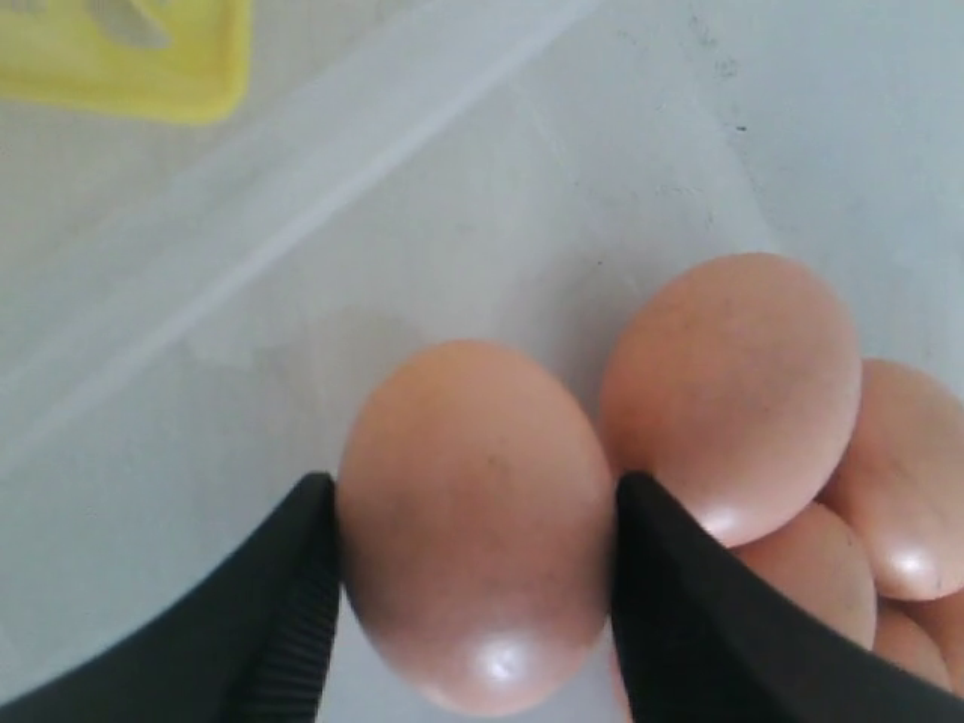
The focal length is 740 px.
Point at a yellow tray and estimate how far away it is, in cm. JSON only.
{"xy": [169, 61], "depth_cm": 12.1}
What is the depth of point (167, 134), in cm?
11.7
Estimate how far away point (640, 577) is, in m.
0.102
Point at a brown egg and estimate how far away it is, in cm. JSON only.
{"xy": [476, 485], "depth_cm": 9.7}
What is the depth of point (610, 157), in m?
0.155
